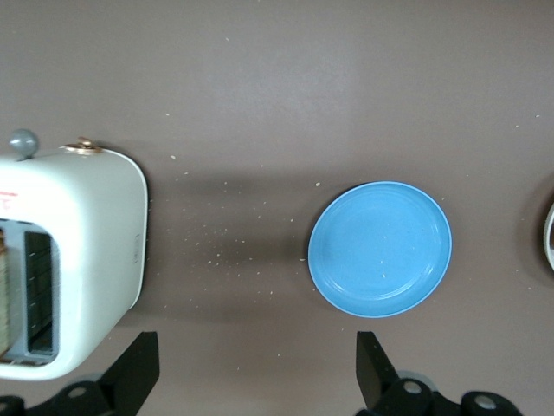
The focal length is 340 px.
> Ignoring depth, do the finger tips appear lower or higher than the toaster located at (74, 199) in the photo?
Lower
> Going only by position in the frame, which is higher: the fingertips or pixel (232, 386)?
The fingertips
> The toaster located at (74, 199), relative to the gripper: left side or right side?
Left
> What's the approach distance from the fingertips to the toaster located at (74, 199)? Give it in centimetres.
14.1 cm
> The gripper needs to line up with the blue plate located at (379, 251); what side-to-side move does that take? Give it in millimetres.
153 mm to the right
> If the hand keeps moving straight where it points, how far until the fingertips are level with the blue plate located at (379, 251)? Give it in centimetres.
31.7 cm
